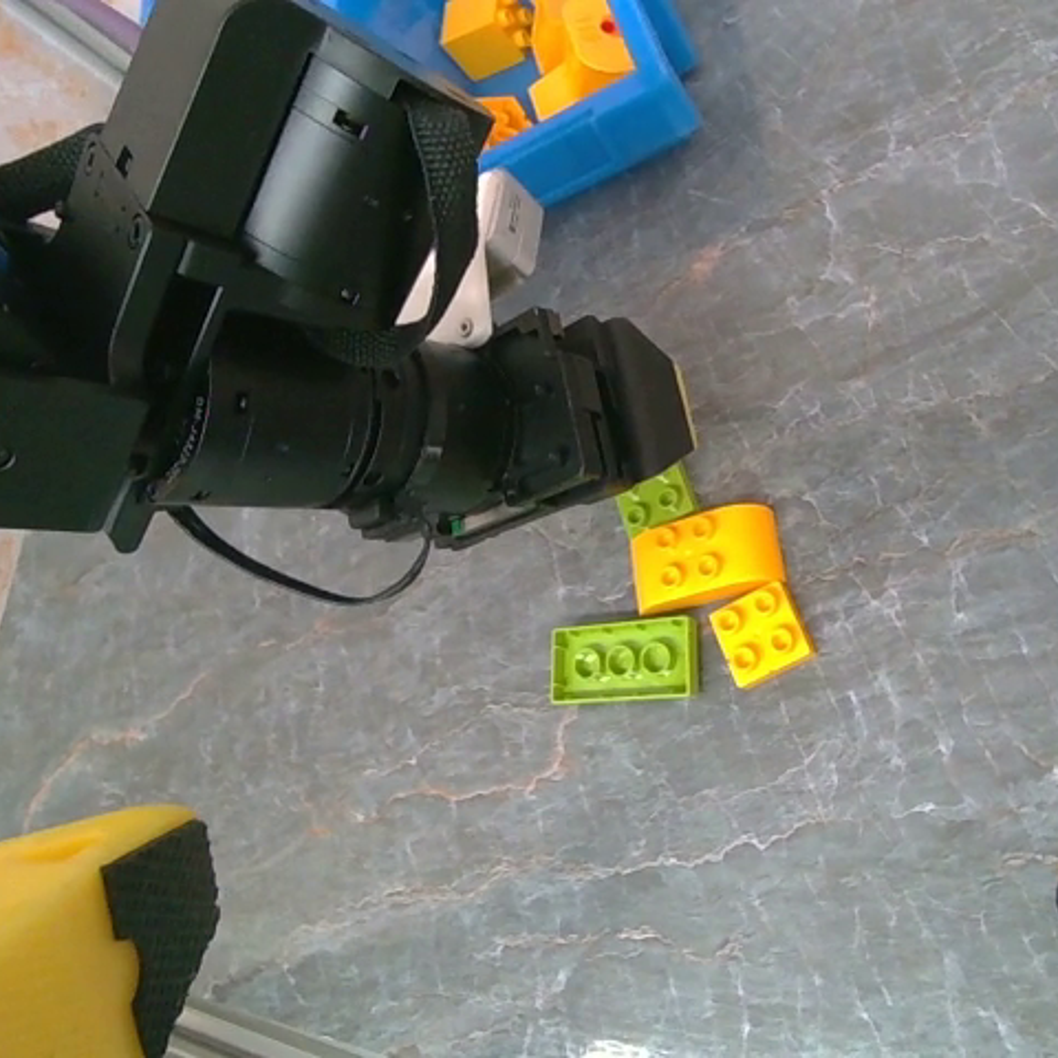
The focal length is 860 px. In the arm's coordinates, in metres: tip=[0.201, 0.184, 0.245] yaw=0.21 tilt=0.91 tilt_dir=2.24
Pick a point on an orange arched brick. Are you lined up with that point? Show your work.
Orange arched brick: pixel (706, 554)
Spot straight below the gripper: (983, 824)
Offset right in the image ≈ -0.088 m
Offset up in the image ≈ 0.101 m
Image right, in the arm's axes = (cos(yaw), sin(yaw)) = (cos(0.21), sin(0.21)) = (0.978, 0.208)
Image up, in the arm's axes = (-sin(yaw), cos(yaw)) = (-0.208, 0.978)
Move = offset right × image right + offset up × image up = -0.088 × (0.978, 0.208) + 0.101 × (-0.208, 0.978) = (-0.107, 0.080) m
Target = tip + move = (0.201, 0.184) + (-0.107, 0.080) = (0.094, 0.264) m
Distance to move = √((-0.107)² + 0.080²) = 0.134 m
Lined up (within 0.02 m)? 0.134 ≥ 0.02, so no
